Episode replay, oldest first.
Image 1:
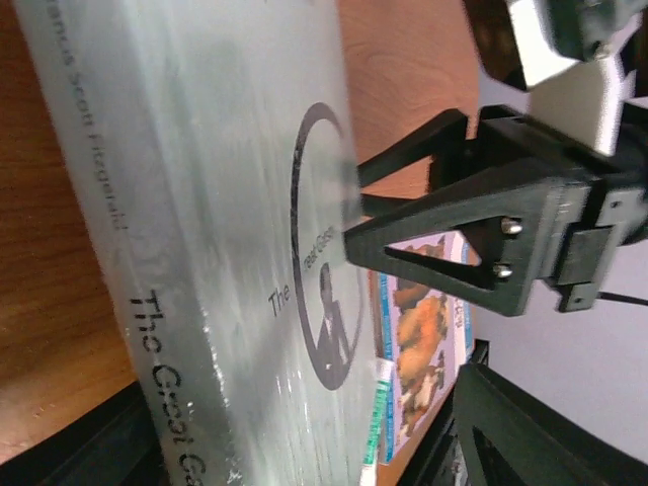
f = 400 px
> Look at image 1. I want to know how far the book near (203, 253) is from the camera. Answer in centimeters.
Approx. 7 cm
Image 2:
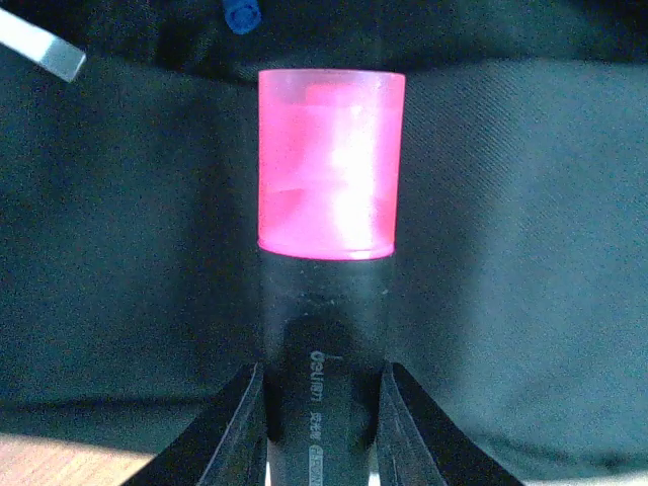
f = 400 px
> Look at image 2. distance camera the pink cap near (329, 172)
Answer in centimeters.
Approx. 7 cm
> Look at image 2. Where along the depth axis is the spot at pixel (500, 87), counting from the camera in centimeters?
Approx. 11 cm
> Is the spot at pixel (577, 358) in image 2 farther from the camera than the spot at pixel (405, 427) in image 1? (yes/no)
No
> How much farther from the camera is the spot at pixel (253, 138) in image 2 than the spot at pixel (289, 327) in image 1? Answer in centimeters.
3 cm
